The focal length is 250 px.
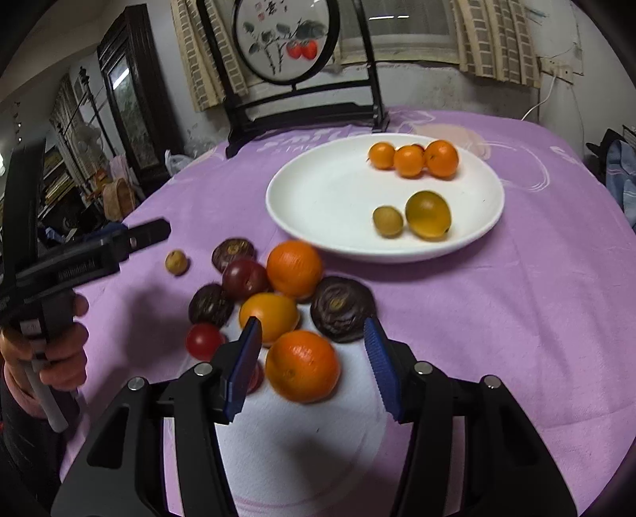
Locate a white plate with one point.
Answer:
[318,199]

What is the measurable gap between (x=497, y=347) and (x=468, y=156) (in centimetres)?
23.2

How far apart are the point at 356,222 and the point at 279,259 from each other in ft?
0.315

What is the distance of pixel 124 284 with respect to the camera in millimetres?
260

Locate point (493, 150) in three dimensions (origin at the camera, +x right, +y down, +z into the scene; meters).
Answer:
(0.277, -0.170, 0.277)

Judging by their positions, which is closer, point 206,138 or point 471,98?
point 471,98

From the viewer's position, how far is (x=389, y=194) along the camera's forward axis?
0.836 ft

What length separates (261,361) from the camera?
0.159 metres

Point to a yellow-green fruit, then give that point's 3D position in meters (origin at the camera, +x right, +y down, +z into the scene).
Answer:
(428, 215), at (0.089, -0.035, 0.174)

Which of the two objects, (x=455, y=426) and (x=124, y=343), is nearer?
(x=455, y=426)

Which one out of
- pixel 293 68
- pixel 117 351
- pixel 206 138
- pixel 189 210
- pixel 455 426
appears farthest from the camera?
pixel 206 138

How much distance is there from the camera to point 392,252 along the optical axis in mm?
153

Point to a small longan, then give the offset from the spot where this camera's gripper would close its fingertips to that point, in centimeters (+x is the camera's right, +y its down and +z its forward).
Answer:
(388, 222), offset (5.9, -6.7, 6.3)

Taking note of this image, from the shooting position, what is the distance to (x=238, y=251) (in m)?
0.218

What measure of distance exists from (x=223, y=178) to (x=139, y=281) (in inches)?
9.17

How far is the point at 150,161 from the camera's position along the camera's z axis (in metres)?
1.327

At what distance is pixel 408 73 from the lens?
0.737 metres

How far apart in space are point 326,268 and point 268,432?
0.134 m

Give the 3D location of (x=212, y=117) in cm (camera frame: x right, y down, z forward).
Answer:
(-61.1, -85.3, 119.2)

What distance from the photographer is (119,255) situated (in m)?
0.107
